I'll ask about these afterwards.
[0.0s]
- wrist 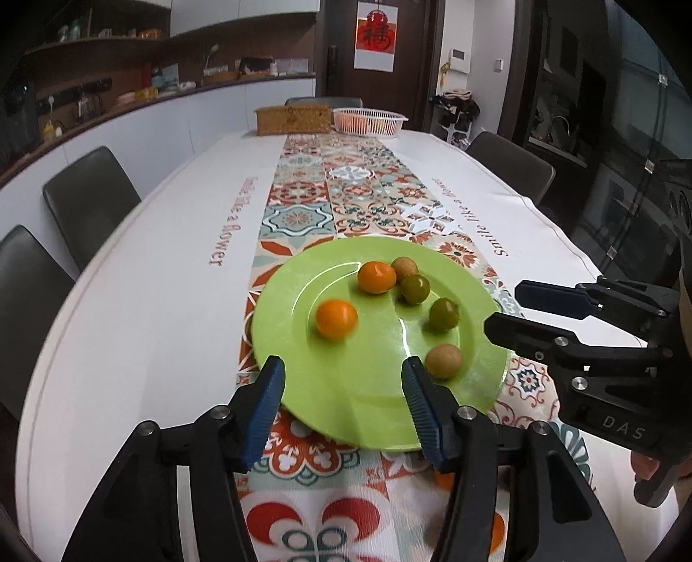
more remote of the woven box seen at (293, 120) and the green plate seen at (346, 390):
woven box
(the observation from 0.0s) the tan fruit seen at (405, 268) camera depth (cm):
25
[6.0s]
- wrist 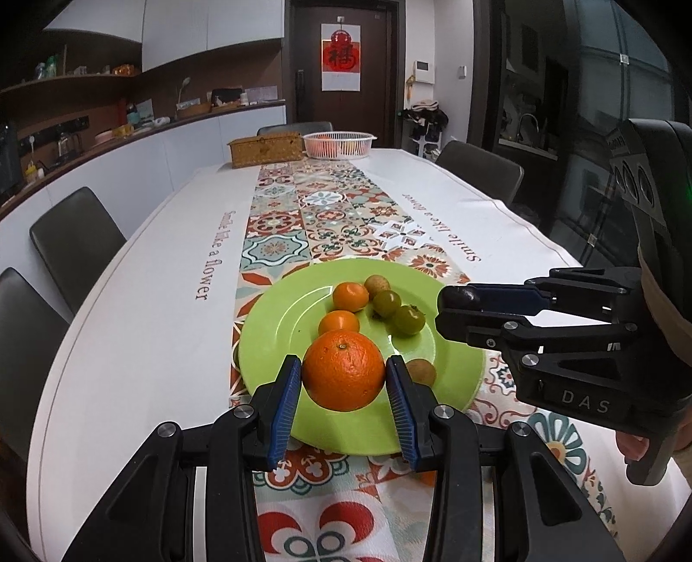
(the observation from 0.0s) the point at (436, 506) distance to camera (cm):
12
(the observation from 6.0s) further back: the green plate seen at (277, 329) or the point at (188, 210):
point at (188, 210)
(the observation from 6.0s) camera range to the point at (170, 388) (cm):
19
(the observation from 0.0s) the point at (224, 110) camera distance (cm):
138
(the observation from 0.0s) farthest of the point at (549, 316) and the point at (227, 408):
point at (549, 316)
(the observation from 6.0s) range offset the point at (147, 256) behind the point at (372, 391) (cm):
26
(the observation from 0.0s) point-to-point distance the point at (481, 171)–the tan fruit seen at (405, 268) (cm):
58
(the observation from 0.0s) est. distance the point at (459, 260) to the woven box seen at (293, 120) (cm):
74
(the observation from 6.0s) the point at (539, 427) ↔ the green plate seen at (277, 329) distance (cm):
26
